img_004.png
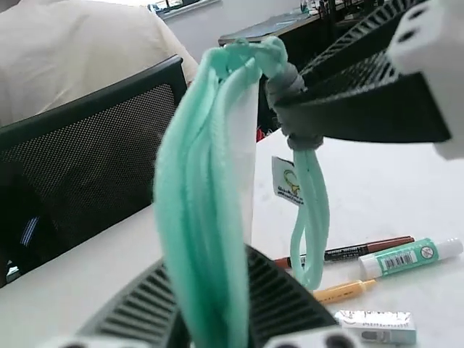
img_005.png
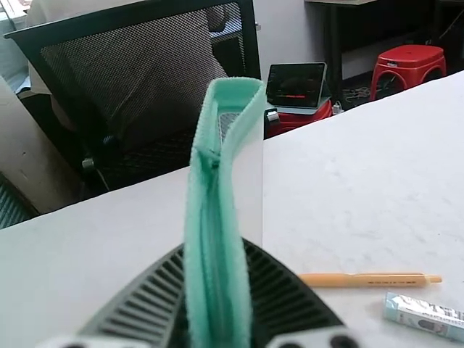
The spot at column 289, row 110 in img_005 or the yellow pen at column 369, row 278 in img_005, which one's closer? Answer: The yellow pen at column 369, row 278 in img_005
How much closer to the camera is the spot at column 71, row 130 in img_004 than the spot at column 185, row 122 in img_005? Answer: 23.3 centimetres
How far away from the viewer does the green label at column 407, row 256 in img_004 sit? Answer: Approx. 26.9 centimetres
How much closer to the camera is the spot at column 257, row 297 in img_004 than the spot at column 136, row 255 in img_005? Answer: 26.6 centimetres
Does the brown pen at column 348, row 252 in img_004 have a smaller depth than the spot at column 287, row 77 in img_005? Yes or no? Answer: Yes
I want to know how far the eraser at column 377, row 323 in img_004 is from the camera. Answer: Approx. 23.3 centimetres
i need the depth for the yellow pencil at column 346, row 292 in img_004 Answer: Approx. 26.8 centimetres
